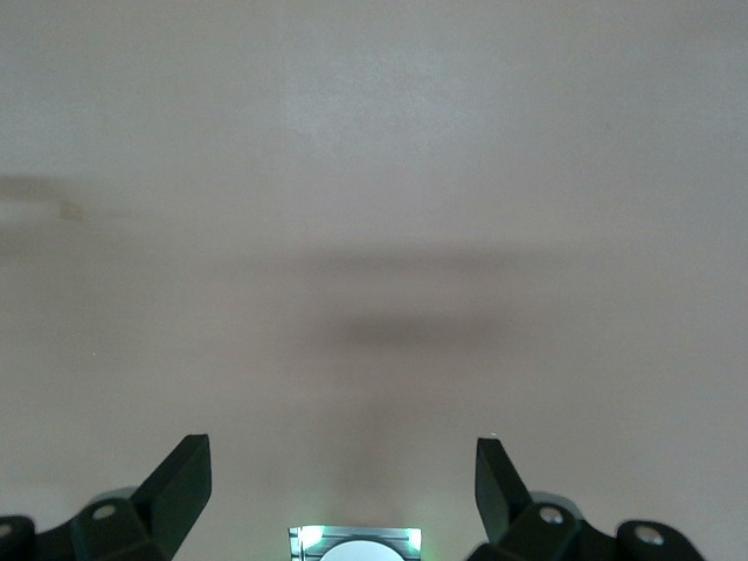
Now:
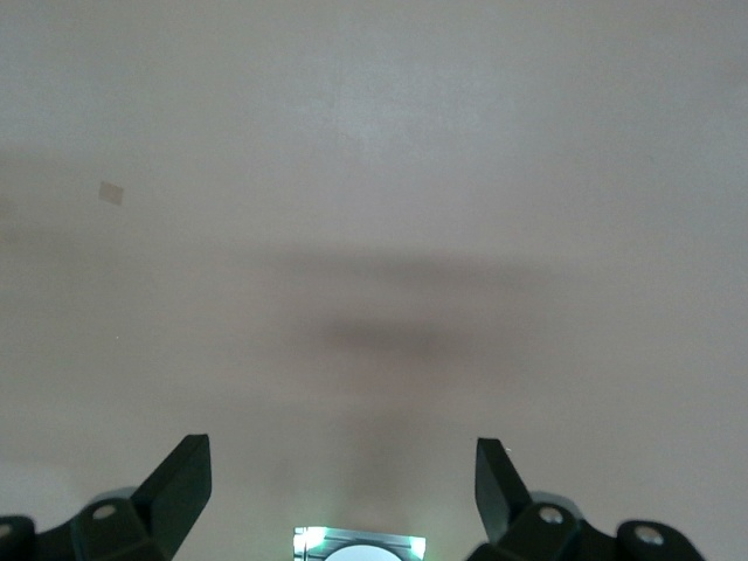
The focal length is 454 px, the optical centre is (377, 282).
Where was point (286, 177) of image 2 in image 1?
[241, 179]
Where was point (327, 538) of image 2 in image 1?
[325, 536]
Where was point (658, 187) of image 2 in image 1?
[618, 153]
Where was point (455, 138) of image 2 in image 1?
[405, 124]
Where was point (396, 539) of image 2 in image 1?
[393, 532]
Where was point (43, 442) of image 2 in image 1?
[36, 464]
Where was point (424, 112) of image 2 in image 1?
[371, 101]
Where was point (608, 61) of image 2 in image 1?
[552, 29]
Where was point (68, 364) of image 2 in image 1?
[50, 385]
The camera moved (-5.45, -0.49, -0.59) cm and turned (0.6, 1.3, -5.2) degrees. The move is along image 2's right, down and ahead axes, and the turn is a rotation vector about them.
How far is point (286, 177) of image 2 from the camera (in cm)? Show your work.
In image 1: (241, 179)
Lens distortion: small
Without the rotation = (241, 179) rotated by (-0.6, -1.3, 5.2) degrees = (240, 171)
Parallax in x = 240 - 286 = -46 px
Pixels from centre = 240 - 377 = -137 px
Depth = (focal length · move right - pixels from centre · move ahead) / parallax = (454 · (-5.45) - (-137) · (-0.59)) / (-46) = (-2474.3 - 80.83) / (-46) = -2555.13 / (-46) = 55.5 cm
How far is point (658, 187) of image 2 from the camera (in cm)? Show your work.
In image 1: (618, 153)
Lens distortion: small
Without the rotation = (618, 153) rotated by (-0.6, -1.3, 5.2) degrees = (615, 181)
Parallax in x = 615 - 658 = -43 px
Pixels from centre = 615 - 377 = 238 px
Depth = (focal length · move right - pixels from centre · move ahead) / parallax = (454 · (-5.45) - 238 · (-0.59)) / (-43) = (-2474.3 - (-140.42)) / (-43) = -2333.88 / (-43) = 54.3 cm
